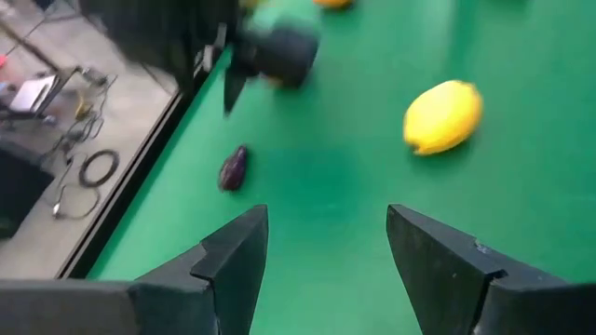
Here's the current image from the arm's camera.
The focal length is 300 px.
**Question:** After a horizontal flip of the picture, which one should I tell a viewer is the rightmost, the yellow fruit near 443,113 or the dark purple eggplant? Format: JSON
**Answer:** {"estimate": "the dark purple eggplant"}

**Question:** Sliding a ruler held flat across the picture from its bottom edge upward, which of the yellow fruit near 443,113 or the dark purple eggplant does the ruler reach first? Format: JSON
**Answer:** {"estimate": "the dark purple eggplant"}

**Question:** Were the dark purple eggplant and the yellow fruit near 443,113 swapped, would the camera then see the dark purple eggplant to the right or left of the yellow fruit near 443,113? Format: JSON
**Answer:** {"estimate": "right"}

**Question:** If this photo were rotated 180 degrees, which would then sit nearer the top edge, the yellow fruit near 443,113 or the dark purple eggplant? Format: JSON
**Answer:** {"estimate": "the dark purple eggplant"}

